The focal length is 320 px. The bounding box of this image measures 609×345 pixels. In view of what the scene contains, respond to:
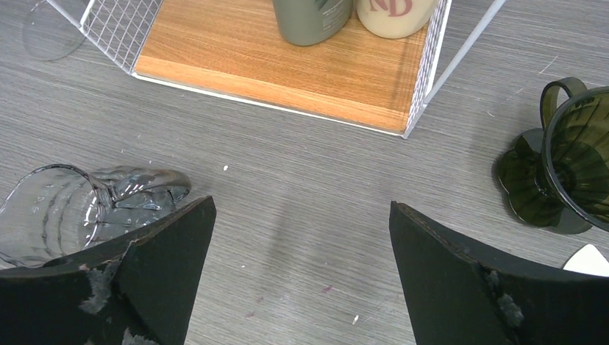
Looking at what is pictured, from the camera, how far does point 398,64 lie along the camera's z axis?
1.039 feet

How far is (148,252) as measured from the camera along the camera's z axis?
90mm

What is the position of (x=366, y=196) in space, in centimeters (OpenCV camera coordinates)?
(5.9, 2.3, 30.2)

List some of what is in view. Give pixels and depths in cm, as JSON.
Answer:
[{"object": "dark green dripper", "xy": [579, 163], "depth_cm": 27.1}]

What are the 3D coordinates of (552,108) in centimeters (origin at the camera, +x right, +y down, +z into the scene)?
(20.5, -5.3, 25.9)

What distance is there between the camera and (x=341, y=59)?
323mm

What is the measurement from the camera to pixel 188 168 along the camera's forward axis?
1.060ft

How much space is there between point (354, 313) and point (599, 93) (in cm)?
25.3

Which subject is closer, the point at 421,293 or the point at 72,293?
the point at 72,293

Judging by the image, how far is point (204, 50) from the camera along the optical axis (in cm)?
33.8

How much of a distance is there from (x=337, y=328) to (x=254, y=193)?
14.4cm

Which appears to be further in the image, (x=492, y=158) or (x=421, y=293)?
(x=492, y=158)

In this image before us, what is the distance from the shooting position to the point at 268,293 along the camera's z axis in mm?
290

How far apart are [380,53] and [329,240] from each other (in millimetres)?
193

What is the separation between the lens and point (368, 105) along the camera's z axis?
0.310m

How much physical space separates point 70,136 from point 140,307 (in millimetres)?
339

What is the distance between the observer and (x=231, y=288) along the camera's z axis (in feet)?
0.963

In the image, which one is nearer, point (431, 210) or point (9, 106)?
point (431, 210)
